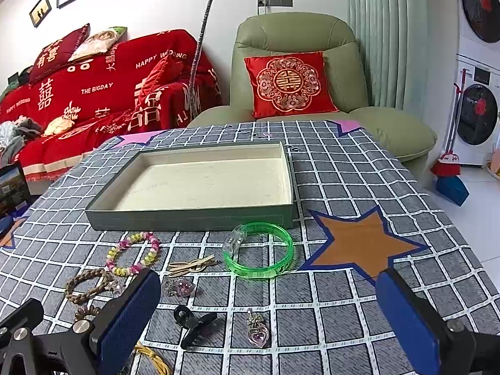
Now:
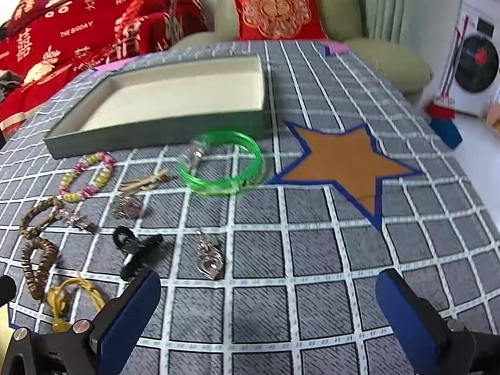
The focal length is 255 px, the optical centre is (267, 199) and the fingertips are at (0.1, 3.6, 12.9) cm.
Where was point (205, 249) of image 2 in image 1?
[254, 325]
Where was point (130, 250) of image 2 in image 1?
[189, 325]
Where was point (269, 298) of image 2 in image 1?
[308, 360]
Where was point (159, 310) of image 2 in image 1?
[216, 373]
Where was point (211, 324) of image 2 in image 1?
out of view
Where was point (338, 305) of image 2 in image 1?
[361, 362]
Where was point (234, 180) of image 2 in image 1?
[272, 267]
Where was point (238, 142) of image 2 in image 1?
[272, 232]
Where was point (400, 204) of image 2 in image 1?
[408, 278]
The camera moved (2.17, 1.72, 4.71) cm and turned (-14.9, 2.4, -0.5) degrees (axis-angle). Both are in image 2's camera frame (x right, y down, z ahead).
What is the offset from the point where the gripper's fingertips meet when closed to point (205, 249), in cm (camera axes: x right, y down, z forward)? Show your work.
Match in image 1: (254, 325)
Lens distortion: large, but it mostly cancels out here
Corrected for the turn = (254, 325) rotated by (14.9, -2.4, 0.5) degrees = (244, 250)
Parallax in x = 244 - 205 = 39 px
Pixels from centre = 244 - 267 = -23 px
Depth = (focal length × move right - pixels from centre × move ahead) / parallax = (255 × 2.17 - (-23) × 4.71) / 39 = (553.35 - (-108.33)) / 39 = 661.68 / 39 = 17.0 cm
Right of the camera = (x - centre x) × depth / focal length = (205 - 267) × 17.0 / 255 = -4.1 cm
Down from the camera = (y - centre y) × depth / focal length = (249 - 199) × 17.0 / 255 = 3.3 cm
Offset = (right, down, depth) - fingertips = (-4.1, 3.3, 17.0) - (0.1, 3.6, 12.9) = (-4.2, -0.3, 4.1) cm
Would closing now pinch that exact spot? no
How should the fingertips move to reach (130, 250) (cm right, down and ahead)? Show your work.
Match in image 1: (189, 325)
Lens distortion: too large to triangulate
Estimated depth ≈ 15.5 cm
Right of the camera ≈ -9.4 cm
Down from the camera ≈ 3.5 cm
Offset = (right, down, depth) - fingertips = (-9.4, 3.5, 15.5) - (0.1, 3.6, 12.9) = (-9.5, -0.1, 2.6) cm
Would closing now pinch that exact spot? no
